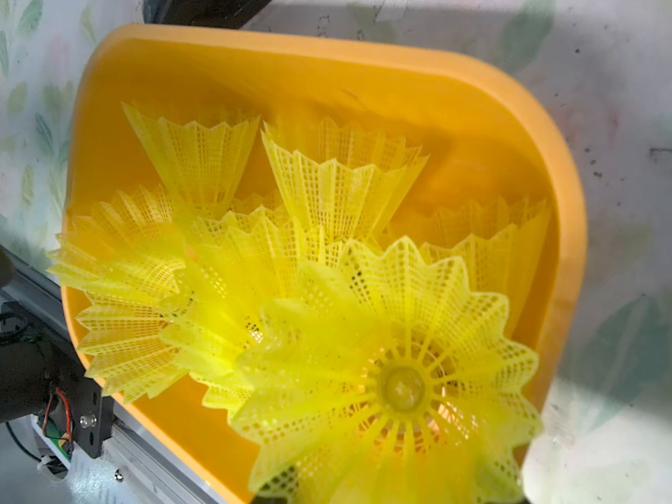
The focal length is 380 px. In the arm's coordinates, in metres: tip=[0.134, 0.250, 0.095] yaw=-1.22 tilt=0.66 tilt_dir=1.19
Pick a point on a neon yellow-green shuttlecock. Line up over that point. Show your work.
Neon yellow-green shuttlecock: at (347, 172)
Going straight down, the gripper lands at: (376, 477)
Error right in the image ≈ -0.033 m
Error up in the image ≈ 0.078 m
Image right, in the arm's axes = (cos(yaw), sin(yaw)) = (cos(-1.22), sin(-1.22)) = (0.344, -0.939)
Image up, in the arm's axes = (-sin(yaw), cos(yaw)) = (0.939, 0.344)
Move = error right * image right + error up * image up = -0.033 * (0.344, -0.939) + 0.078 * (0.939, 0.344) = (0.062, 0.058) m
Target = tip + move = (0.134, 0.250) + (0.062, 0.058) = (0.196, 0.308) m
Distance to move = sqrt(0.062^2 + 0.058^2) = 0.085 m
Lined up before moving (within 0.02 m)? 0.085 >= 0.02, so no
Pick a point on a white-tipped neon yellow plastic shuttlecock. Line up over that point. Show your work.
White-tipped neon yellow plastic shuttlecock: at (196, 153)
Going straight down, the gripper lands at: (376, 477)
Error right in the image ≈ -0.130 m
Error up in the image ≈ 0.096 m
Image right, in the arm's axes = (cos(yaw), sin(yaw)) = (cos(-1.22), sin(-1.22)) = (0.344, -0.939)
Image up, in the arm's axes = (-sin(yaw), cos(yaw)) = (0.939, 0.344)
Move = error right * image right + error up * image up = -0.130 * (0.344, -0.939) + 0.096 * (0.939, 0.344) = (0.045, 0.155) m
Target = tip + move = (0.134, 0.250) + (0.045, 0.155) = (0.179, 0.405) m
Distance to move = sqrt(0.045^2 + 0.155^2) = 0.161 m
Lined up before moving (within 0.02 m)? 0.161 >= 0.02, so no
